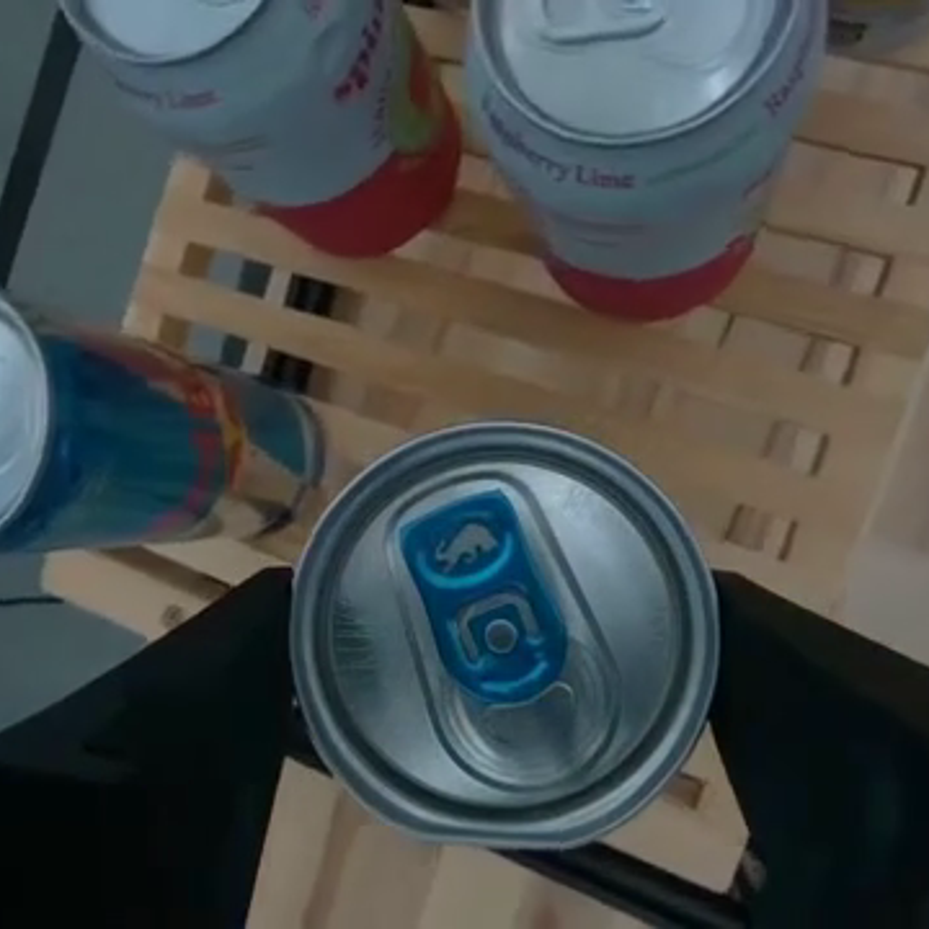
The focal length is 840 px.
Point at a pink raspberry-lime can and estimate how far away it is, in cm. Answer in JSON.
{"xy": [633, 94], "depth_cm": 14.2}
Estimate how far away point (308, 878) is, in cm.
45.2
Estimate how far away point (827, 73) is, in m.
0.243
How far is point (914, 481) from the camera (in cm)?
38.6
